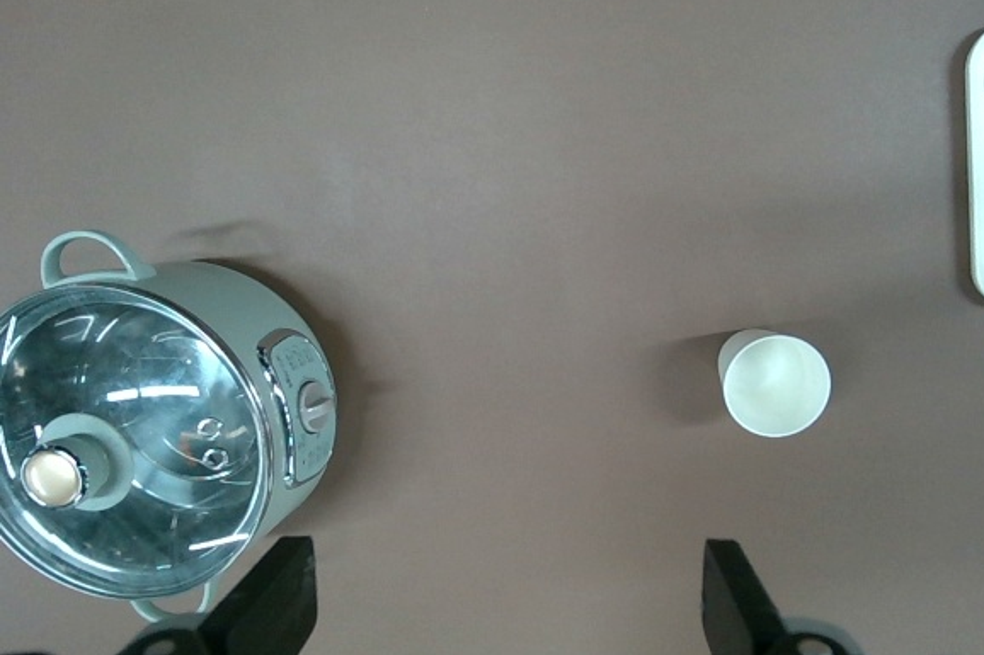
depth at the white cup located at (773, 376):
48.6 cm
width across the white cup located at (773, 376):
7.6 cm
